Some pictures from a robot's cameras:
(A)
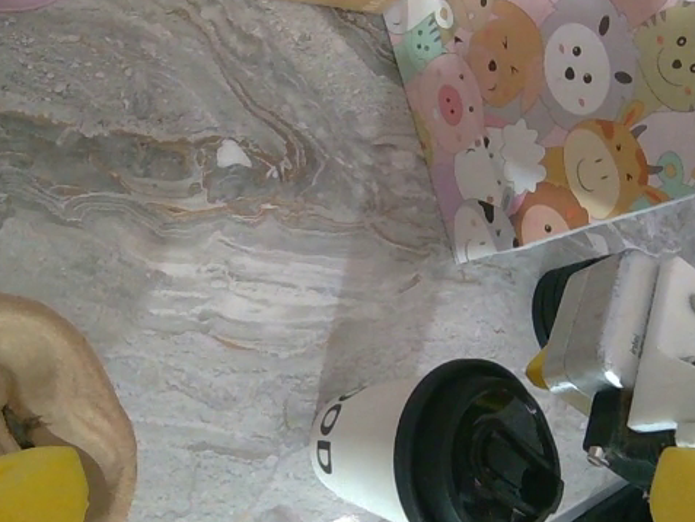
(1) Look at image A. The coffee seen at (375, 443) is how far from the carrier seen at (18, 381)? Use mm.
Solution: About 152 mm.
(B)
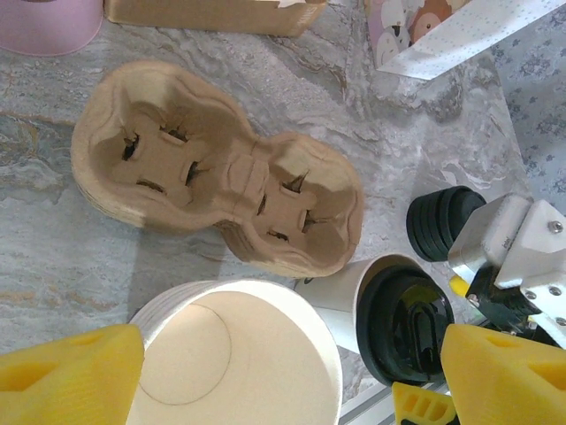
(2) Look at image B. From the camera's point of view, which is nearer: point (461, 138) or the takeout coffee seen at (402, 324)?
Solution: The takeout coffee seen at (402, 324).
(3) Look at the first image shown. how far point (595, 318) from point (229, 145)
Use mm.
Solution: About 254 mm.
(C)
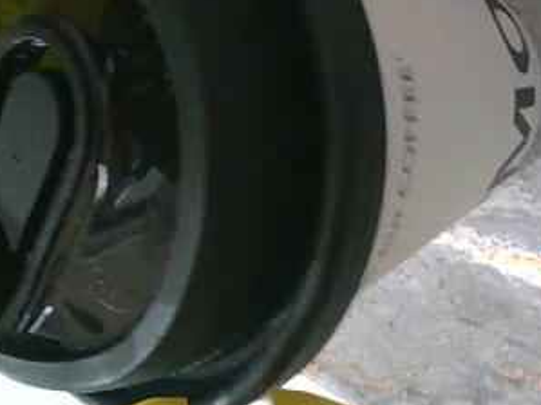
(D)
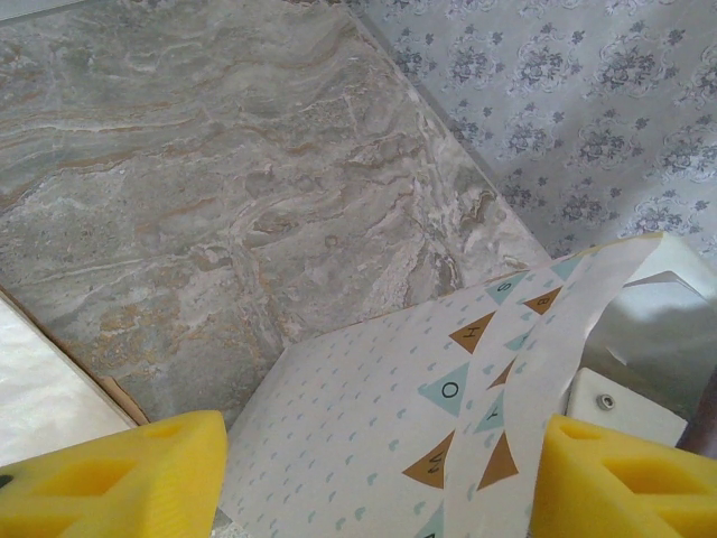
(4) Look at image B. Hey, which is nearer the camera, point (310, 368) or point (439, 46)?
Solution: Point (310, 368).
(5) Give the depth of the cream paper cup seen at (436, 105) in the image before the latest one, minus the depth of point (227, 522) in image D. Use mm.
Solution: -179 mm.
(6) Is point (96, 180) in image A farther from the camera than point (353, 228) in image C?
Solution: Yes.
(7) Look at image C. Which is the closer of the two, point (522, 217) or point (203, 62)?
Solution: Point (203, 62).
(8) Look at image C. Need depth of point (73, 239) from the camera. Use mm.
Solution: About 88 mm.
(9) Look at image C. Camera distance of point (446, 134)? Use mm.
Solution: About 103 mm.
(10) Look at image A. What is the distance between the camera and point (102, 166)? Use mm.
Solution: About 303 mm.
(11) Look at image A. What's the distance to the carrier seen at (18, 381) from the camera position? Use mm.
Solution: About 223 mm.
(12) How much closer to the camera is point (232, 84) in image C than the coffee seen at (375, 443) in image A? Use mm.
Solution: 192 mm.
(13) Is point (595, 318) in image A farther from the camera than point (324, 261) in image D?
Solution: No.
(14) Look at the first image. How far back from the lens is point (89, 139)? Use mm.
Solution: About 303 mm.
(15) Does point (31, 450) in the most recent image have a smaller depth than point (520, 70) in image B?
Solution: Yes.
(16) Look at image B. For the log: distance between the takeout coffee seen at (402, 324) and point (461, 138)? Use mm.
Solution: About 403 mm.
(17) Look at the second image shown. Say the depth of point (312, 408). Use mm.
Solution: About 164 mm.
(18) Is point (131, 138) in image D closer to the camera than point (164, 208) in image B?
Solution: No.
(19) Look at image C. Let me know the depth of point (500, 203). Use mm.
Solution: About 185 mm.
